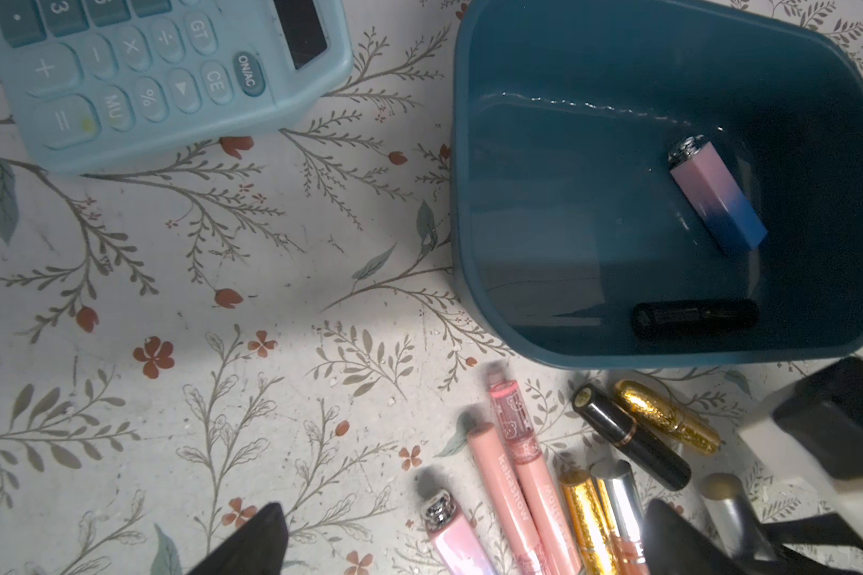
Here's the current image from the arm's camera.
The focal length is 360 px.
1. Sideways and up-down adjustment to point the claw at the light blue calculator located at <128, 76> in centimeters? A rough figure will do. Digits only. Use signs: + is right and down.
-14, -10
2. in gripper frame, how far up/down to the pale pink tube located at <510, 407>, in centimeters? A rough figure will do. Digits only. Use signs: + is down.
4
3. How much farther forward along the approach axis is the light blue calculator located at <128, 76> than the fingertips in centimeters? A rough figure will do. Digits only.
12
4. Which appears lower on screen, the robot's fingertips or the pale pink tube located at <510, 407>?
the robot's fingertips
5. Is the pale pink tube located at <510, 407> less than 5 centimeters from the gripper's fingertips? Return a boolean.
false
